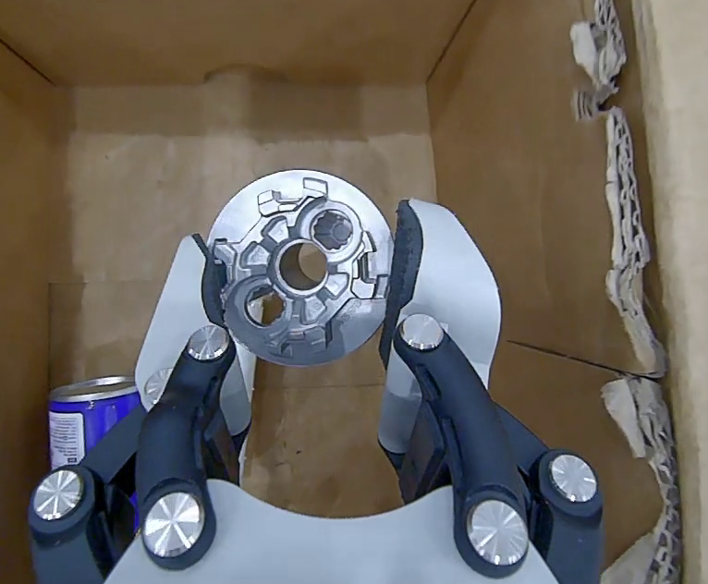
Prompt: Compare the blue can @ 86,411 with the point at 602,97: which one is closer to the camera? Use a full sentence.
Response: Between the blue can @ 86,411 and the point at 602,97, the one closer to the camera is the point at 602,97.

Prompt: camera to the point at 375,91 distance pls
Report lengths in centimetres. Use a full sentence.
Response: Relative to the camera, the point at 375,91 sits at a depth of 24.7 centimetres.

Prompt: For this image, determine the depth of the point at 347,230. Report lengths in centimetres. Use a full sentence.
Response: The camera is separated from the point at 347,230 by 12.0 centimetres.

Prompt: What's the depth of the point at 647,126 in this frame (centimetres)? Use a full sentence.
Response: The z-distance from the camera to the point at 647,126 is 9.8 centimetres.

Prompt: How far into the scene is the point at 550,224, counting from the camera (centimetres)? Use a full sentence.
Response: Relative to the camera, the point at 550,224 sits at a depth of 13.7 centimetres.

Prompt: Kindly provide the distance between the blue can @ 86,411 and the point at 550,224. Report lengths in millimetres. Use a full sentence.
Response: From the blue can @ 86,411 to the point at 550,224 it is 201 millimetres.

